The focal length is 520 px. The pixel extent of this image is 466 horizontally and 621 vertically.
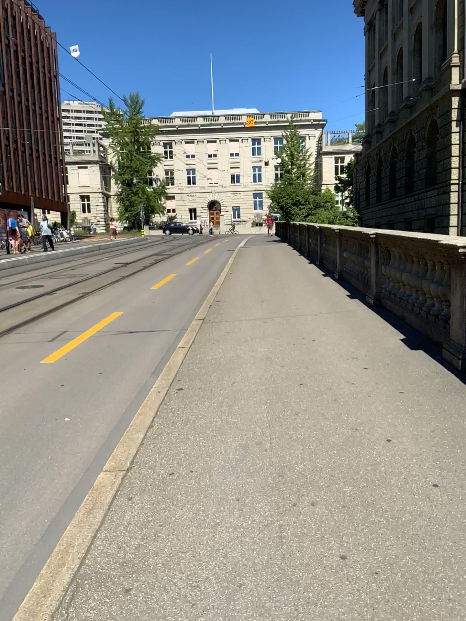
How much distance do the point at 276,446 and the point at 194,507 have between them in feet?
2.51

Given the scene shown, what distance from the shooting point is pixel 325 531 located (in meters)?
2.27

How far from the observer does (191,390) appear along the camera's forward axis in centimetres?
420

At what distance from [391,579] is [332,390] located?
203cm

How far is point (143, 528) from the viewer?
7.79 ft

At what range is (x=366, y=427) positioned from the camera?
330 centimetres

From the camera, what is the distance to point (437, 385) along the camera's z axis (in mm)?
3951

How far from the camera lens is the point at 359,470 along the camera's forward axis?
2773 millimetres

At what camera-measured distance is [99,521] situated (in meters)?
2.47

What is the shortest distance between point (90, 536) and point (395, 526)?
137 cm

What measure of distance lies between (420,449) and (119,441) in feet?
6.07

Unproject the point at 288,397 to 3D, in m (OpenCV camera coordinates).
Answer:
(0.41, 0.67, 3.87)

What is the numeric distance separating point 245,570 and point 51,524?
42.0 inches

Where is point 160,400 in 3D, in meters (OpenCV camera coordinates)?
(-0.58, 0.72, 4.07)

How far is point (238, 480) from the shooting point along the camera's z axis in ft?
9.04

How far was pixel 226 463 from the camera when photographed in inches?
116

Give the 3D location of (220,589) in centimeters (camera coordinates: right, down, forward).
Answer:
(-5, 107, 197)
